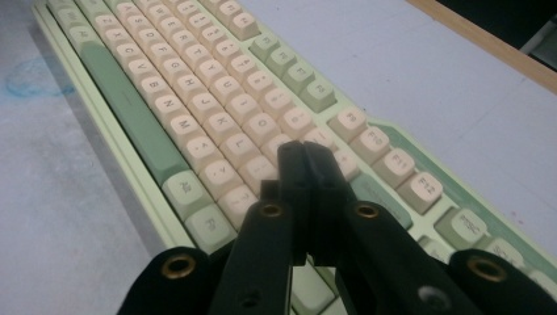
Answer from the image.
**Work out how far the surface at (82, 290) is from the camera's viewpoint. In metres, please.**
0.13 metres

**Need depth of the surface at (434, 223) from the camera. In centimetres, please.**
15 centimetres

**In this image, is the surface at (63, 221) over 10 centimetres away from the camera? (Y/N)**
Y

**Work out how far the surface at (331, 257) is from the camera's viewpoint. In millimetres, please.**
80 millimetres

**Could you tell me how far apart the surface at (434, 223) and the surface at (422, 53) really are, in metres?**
0.22 metres

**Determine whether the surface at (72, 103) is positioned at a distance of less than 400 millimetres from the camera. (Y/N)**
Y

